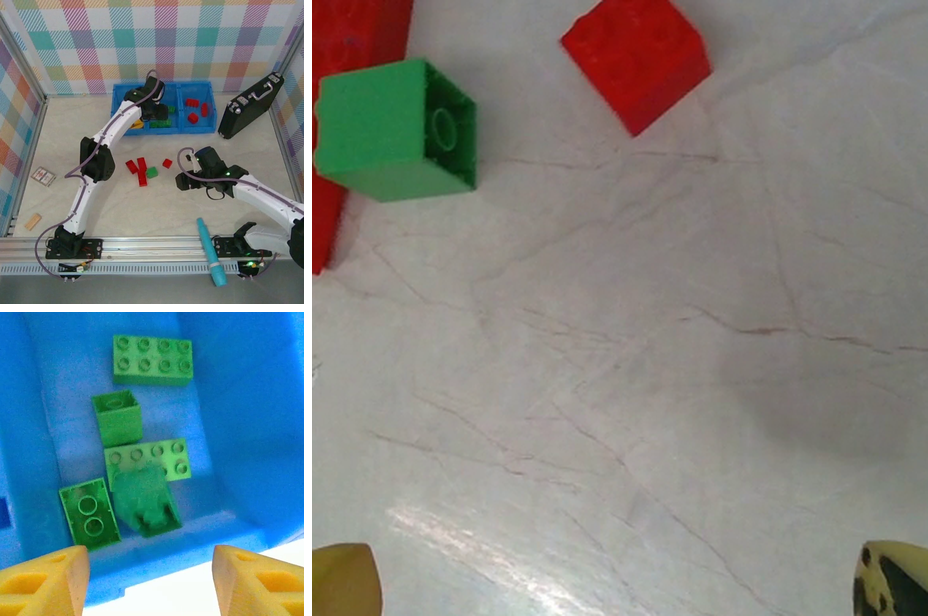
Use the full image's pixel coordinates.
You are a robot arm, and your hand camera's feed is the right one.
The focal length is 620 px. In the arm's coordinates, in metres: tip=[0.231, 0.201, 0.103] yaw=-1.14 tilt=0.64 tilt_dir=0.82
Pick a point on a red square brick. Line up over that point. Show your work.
Red square brick: pixel (637, 50)
Going straight down, the gripper lands at: (700, 501)
Offset right in the picture ≈ -0.010 m
Offset up in the picture ≈ 0.128 m
Picture right, in the arm's axes = (cos(yaw), sin(yaw)) = (cos(-1.14), sin(-1.14)) = (0.418, -0.909)
Picture up, in the arm's axes = (-sin(yaw), cos(yaw)) = (0.909, 0.418)
Move = offset right · picture right + offset up · picture up = -0.010 · (0.418, -0.909) + 0.128 · (0.909, 0.418) = (0.112, 0.063) m
Goal = tip + move = (0.231, 0.201) + (0.112, 0.063) = (0.343, 0.264) m
Distance to move = √(0.112² + 0.063²) = 0.129 m
Lined up to begin with (within 0.02 m)? 0.129 ≥ 0.02, so no
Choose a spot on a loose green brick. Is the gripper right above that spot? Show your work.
Loose green brick: pixel (396, 128)
Going straight down, the gripper lands at: (700, 501)
Offset right in the picture ≈ -0.081 m
Offset up in the picture ≈ 0.110 m
Picture right, in the arm's axes = (cos(yaw), sin(yaw)) = (cos(-1.14), sin(-1.14)) = (0.418, -0.909)
Picture up, in the arm's axes = (-sin(yaw), cos(yaw)) = (0.909, 0.418)
Move = offset right · picture right + offset up · picture up = -0.081 · (0.418, -0.909) + 0.110 · (0.909, 0.418) = (0.066, 0.120) m
Goal = tip + move = (0.231, 0.201) + (0.066, 0.120) = (0.297, 0.321) m
Distance to move = √(0.066² + 0.120²) = 0.137 m
Lined up (within 0.02 m)? 0.137 ≥ 0.02, so no
